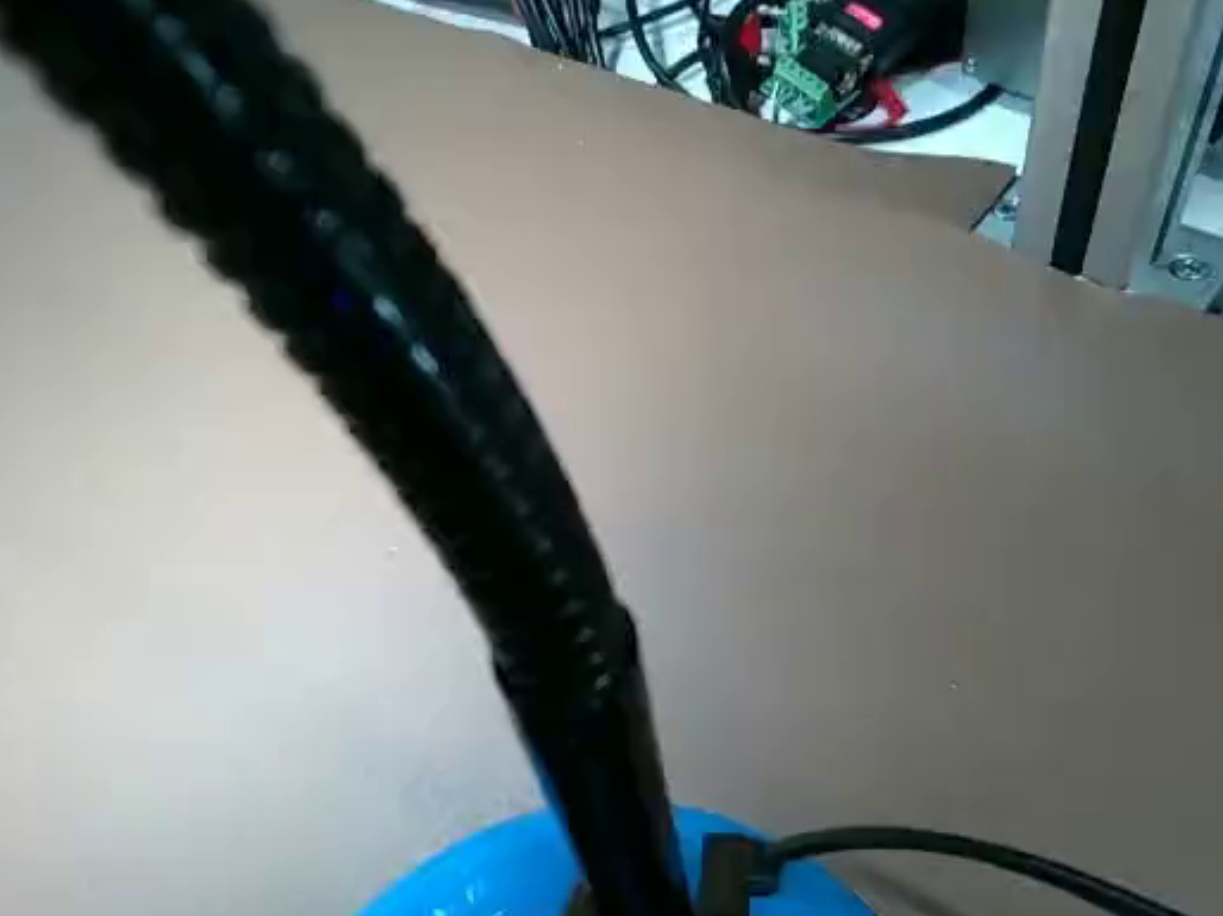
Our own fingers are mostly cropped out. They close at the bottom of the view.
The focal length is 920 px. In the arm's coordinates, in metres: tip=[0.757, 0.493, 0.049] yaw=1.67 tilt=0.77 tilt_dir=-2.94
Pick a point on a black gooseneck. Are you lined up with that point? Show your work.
Black gooseneck: at (436, 427)
Going straight down, the gripper lands at: (673, 873)
Gap right in the picture ≈ 0.005 m, ignoring height (the point only appears left of the landing spot because of the viewpoint)
Gap up in the picture ≈ -0.013 m, ignoring height (the point only appears above the landing spot because of the viewpoint)
Picture right, in the arm's axes = (cos(yaw), sin(yaw)) = (cos(1.67), sin(1.67)) = (-0.099, 0.995)
Picture up, in the arm's axes = (-sin(yaw), cos(yaw)) = (-0.995, -0.099)
Move = gap right × picture right + gap up × picture up = 0.005 × (-0.099, 0.995) + (-0.013) × (-0.995, -0.099) = (0.012, 0.006) m
Target = tip + move = (0.757, 0.493) + (0.012, 0.006) = (0.769, 0.499) m
Length of the move = √(0.012² + 0.006²) = 0.013 m
Lined up (within 0.02 m)? 0.013 < 0.02, so yes
